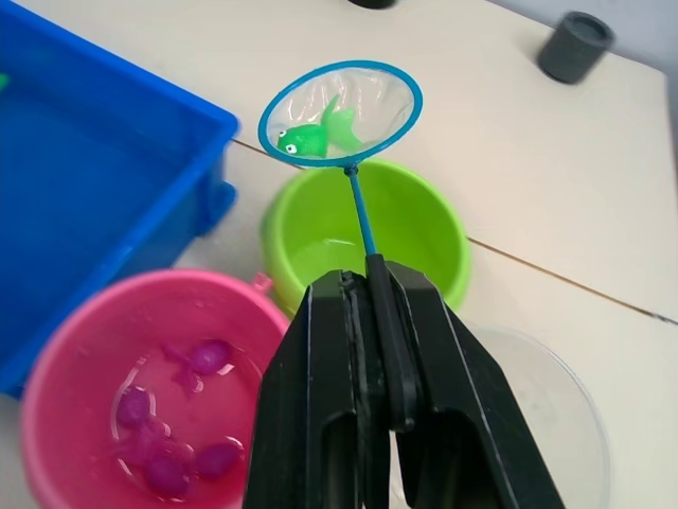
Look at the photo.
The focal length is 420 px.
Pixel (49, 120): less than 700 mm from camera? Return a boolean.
True
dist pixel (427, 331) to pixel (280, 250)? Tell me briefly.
Looks like 171 mm.
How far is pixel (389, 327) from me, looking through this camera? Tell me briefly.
67 mm from the camera.
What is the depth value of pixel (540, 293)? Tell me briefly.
Its depth is about 321 mm.
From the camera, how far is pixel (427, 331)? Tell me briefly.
The depth is 65 mm.
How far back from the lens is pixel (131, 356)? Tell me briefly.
217 mm.
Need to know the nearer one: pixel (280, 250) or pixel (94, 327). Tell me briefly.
Pixel (94, 327) is the nearer one.
